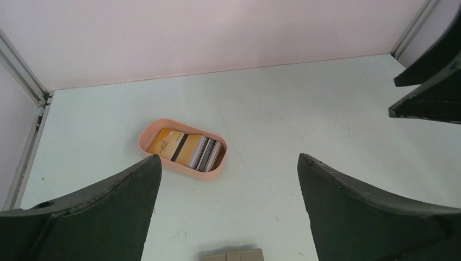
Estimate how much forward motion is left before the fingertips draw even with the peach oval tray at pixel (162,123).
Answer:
Around 0.286 meters to go.
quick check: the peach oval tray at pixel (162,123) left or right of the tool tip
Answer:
Left, judging by the image.
